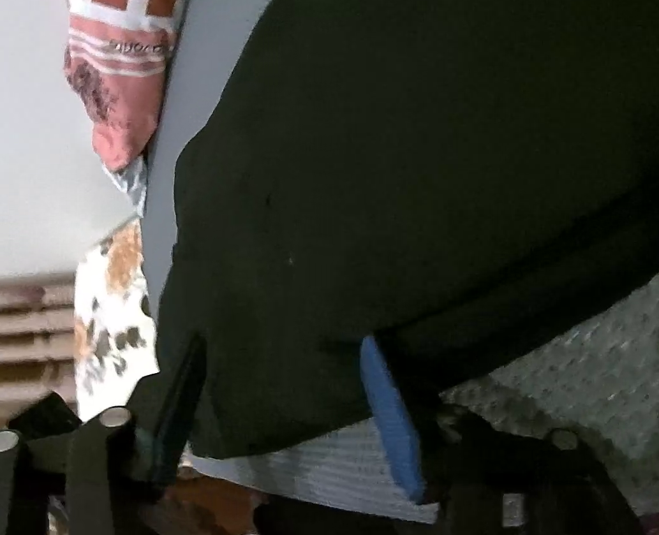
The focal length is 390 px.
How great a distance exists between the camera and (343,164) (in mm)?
132

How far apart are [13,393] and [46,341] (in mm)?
212

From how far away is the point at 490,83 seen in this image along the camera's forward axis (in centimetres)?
8.2

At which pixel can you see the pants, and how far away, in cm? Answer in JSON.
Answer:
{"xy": [476, 125], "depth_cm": 8.8}

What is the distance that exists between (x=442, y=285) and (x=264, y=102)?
12.5 centimetres

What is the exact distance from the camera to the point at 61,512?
172mm

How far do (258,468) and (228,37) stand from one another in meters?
0.34

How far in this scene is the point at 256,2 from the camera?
0.20 m

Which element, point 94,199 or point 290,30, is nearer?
point 290,30

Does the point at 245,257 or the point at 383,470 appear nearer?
the point at 383,470

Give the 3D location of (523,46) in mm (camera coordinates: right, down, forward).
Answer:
(46, -49, 72)

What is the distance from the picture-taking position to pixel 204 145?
246 mm

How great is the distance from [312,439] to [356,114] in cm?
16.7

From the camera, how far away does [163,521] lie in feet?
0.70

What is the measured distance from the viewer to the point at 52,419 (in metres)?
0.22

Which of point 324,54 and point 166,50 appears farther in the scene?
point 166,50

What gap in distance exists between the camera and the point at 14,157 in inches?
23.90

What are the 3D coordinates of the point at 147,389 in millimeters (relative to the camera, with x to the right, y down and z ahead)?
(-45, 32, 89)
